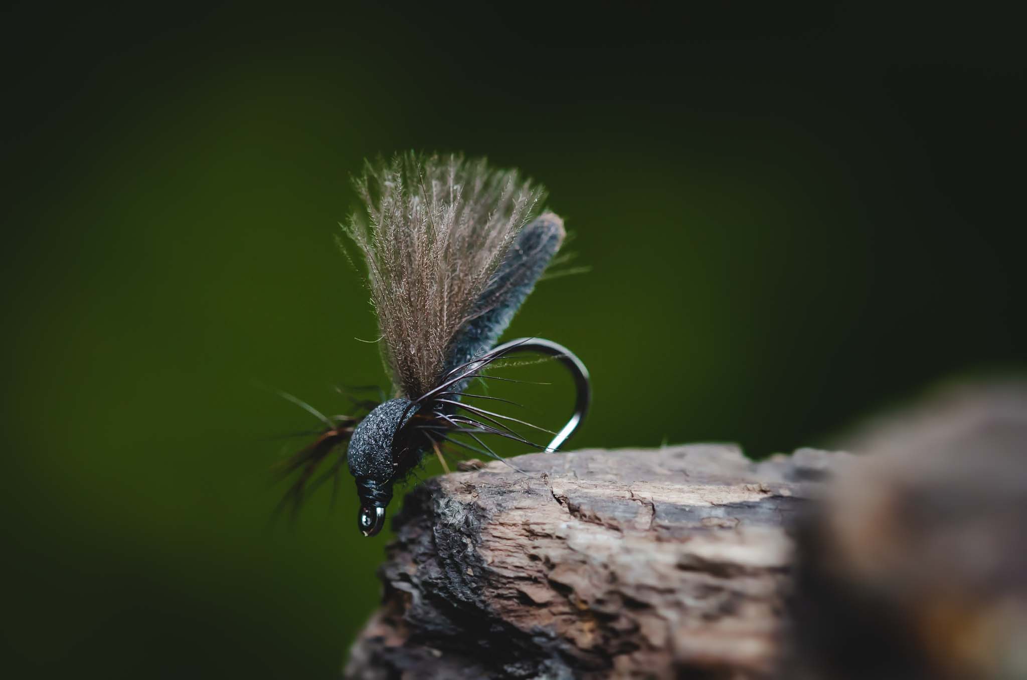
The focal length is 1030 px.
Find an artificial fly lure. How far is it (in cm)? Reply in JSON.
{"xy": [440, 319], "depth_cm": 4.6}
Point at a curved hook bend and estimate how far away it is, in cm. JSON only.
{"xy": [570, 366], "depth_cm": 5.4}
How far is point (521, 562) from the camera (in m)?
0.04
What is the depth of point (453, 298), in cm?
4.7
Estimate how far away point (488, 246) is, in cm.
4.8
